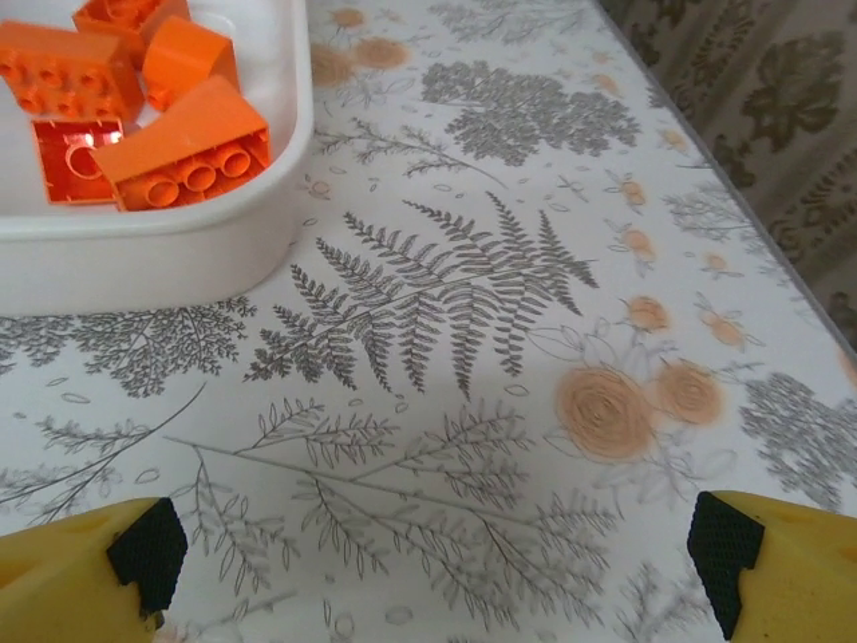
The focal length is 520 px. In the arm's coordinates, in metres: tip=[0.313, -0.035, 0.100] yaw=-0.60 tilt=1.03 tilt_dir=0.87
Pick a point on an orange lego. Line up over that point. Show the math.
Orange lego: pixel (206, 146)
Spot straight below the gripper: (395, 582)
Offset right in the image ~ -0.080 m
Offset up in the image ~ 0.147 m
Image right, in the arm's axes = (cos(yaw), sin(yaw)) = (cos(-0.60), sin(-0.60)) = (0.825, -0.565)
Image up, in the arm's axes = (-sin(yaw), cos(yaw)) = (0.565, 0.825)
Move = offset right * image right + offset up * image up = -0.080 * (0.825, -0.565) + 0.147 * (0.565, 0.825) = (0.017, 0.166) m
Target = tip + move = (0.313, -0.035) + (0.017, 0.166) = (0.330, 0.131) m
Length of the move = sqrt(0.017**2 + 0.166**2) = 0.167 m
Lined up already (within 0.02 m)? 0.167 >= 0.02, so no
